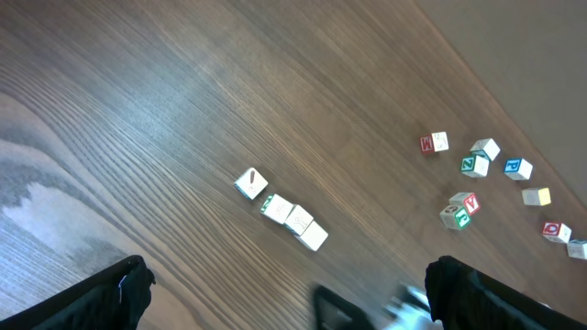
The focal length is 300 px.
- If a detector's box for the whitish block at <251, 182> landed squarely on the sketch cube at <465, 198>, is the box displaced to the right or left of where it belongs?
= right
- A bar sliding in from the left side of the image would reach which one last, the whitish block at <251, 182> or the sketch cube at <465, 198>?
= the sketch cube
